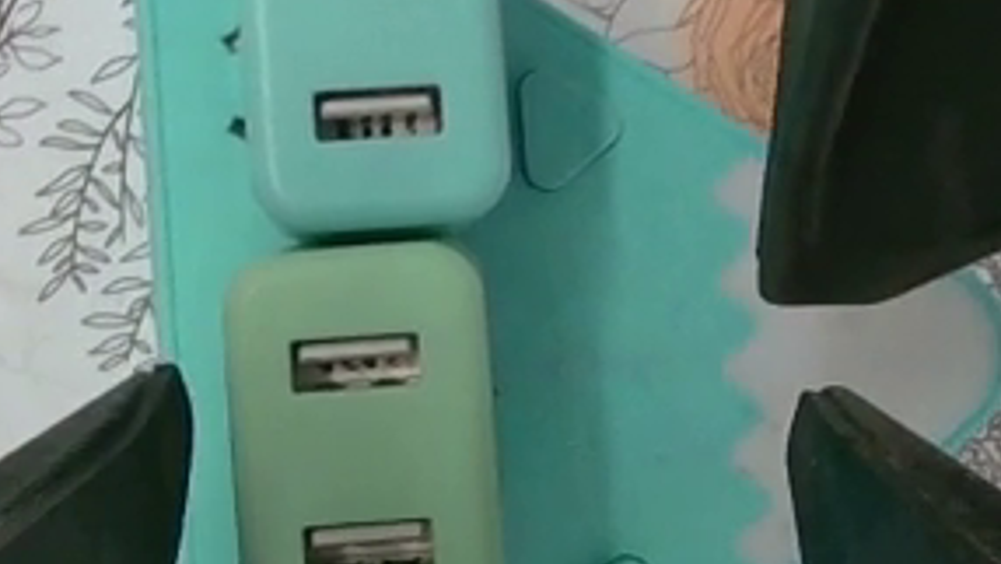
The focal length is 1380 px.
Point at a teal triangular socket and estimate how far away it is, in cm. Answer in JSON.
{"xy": [621, 278], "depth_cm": 18.3}
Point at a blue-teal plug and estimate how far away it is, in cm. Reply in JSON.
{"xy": [369, 26], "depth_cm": 13.4}
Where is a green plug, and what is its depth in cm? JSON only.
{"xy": [365, 453], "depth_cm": 13.2}
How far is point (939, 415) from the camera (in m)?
0.190
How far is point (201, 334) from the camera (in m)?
0.176
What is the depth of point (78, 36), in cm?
20.1
